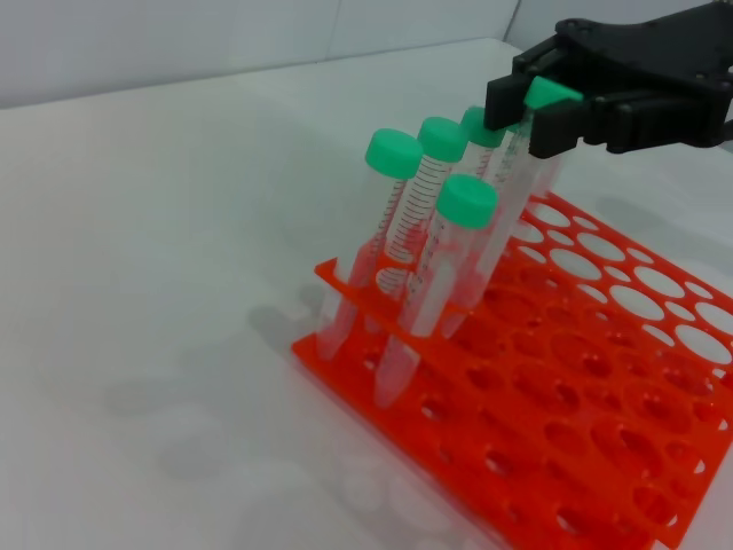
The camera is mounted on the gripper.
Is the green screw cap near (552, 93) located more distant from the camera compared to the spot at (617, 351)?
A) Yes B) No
B
